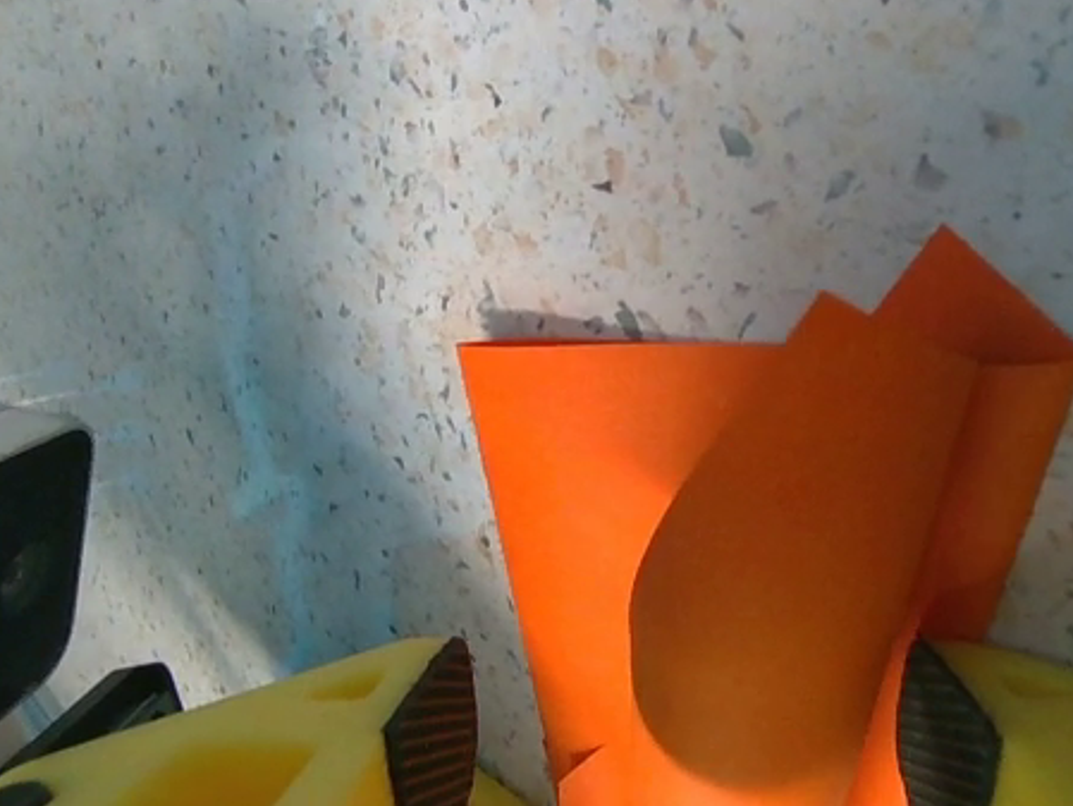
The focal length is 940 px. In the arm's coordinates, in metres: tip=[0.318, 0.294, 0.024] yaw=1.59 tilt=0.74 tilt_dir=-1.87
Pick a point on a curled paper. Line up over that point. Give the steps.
Curled paper: pixel (720, 520)
Spot straight below the gripper: (742, 647)
Gap right in the image ≈ -0.004 m
Gap up in the image ≈ 0.012 m
Image right, in the arm's axes = (cos(yaw), sin(yaw)) = (cos(1.59), sin(1.59)) = (-0.019, 1.000)
Image up, in the arm's axes = (-sin(yaw), cos(yaw)) = (-1.000, -0.019)
Move = gap right · image right + gap up · image up = -0.004 · (-0.019, 1.000) + 0.012 · (-1.000, -0.019) = (-0.012, -0.004) m
New position = tip + move = (0.318, 0.294) + (-0.012, -0.004) = (0.306, 0.290) m
Distance to move = √((-0.012)² + (-0.004)²) = 0.013 m
Already lined up (within 0.02 m)? 0.013 < 0.02, so yes
